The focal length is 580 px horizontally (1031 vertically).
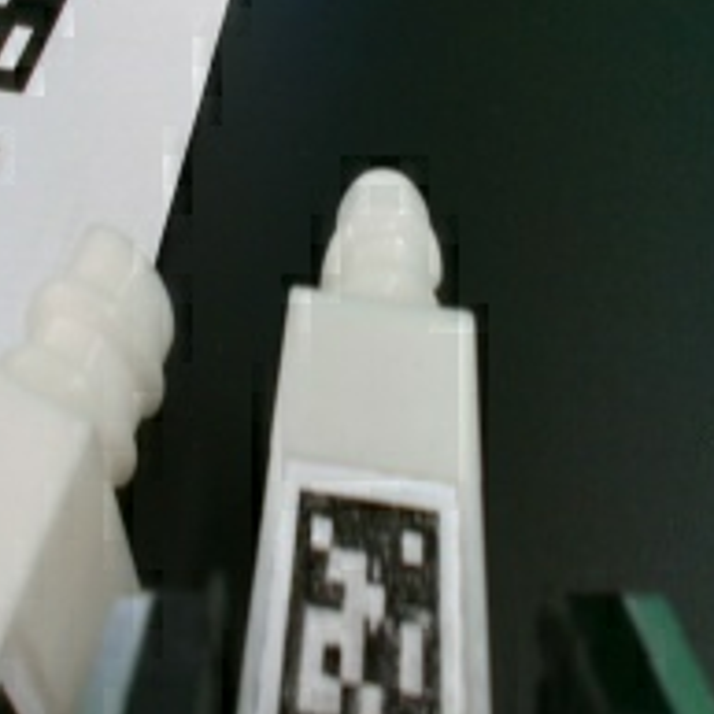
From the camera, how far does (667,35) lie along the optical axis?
18.7 cm

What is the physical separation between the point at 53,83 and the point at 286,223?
7.3 centimetres

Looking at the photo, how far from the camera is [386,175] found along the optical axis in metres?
0.118

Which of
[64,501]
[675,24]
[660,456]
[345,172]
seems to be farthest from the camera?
[675,24]

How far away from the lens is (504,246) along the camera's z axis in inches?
5.77

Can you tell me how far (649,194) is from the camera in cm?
15.6

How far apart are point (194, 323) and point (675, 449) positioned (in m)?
0.105

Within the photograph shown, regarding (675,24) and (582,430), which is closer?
(582,430)

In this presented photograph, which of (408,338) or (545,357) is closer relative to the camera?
(408,338)

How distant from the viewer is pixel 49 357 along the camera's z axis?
0.088m

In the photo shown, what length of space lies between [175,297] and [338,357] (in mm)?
60

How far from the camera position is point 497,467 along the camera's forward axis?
0.121m

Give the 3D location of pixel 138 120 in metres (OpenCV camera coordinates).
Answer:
(-0.059, -0.036, 0.157)

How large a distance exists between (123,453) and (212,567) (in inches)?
0.95

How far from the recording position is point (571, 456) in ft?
0.404

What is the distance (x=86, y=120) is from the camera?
156 millimetres

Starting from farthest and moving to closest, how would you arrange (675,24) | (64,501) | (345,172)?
(675,24), (345,172), (64,501)

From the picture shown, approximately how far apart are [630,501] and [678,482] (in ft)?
0.037

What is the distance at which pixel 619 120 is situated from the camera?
16.8 centimetres

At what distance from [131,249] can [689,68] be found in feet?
0.545

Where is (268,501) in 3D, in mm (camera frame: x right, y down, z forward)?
(-12, 11, 81)

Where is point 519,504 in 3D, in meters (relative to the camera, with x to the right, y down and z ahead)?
(0.033, 0.017, 0.118)

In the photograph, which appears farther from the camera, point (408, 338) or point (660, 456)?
point (660, 456)
